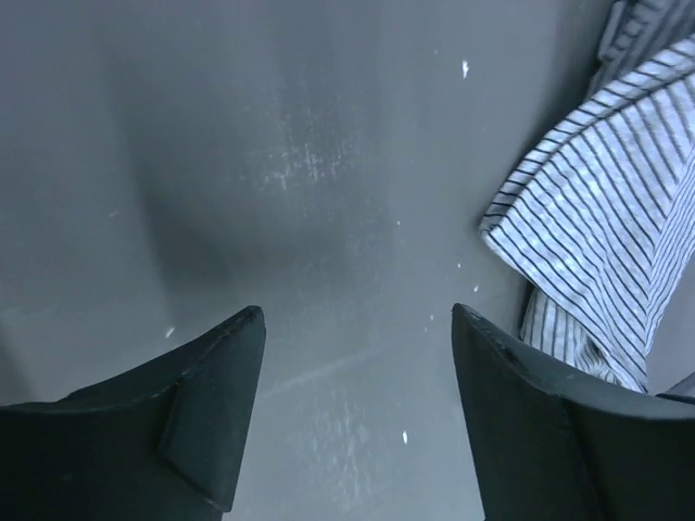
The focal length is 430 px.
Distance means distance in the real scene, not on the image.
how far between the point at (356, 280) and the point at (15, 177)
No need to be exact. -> 12 centimeters.
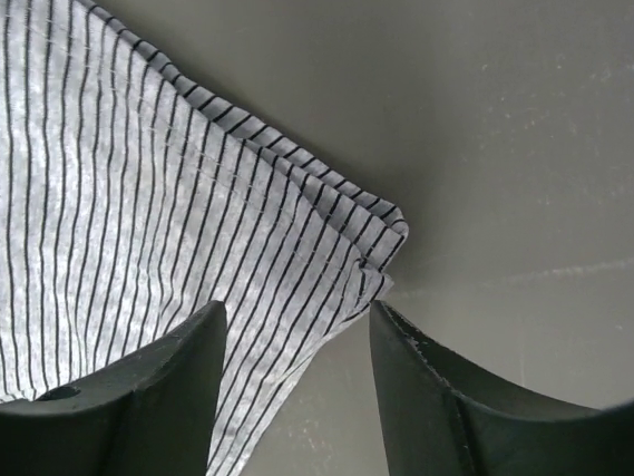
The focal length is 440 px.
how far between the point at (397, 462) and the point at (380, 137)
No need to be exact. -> 9 centimeters.
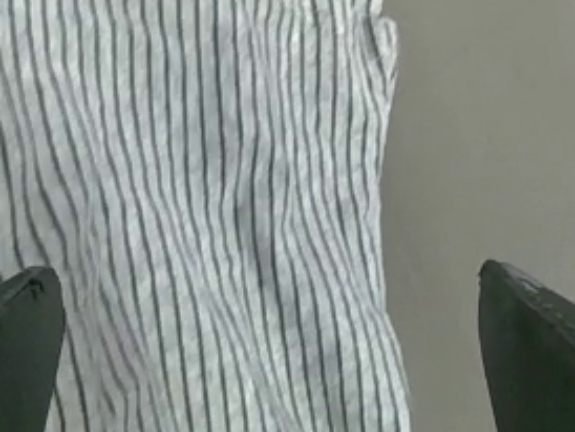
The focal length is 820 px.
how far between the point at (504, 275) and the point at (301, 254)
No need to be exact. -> 15 centimeters.
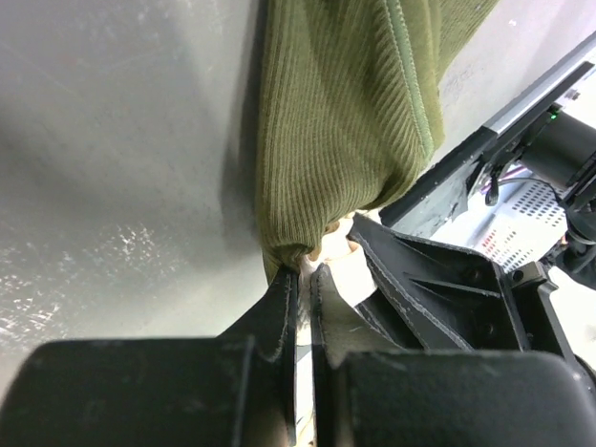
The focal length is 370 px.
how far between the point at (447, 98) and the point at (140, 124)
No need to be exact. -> 17 centimeters.
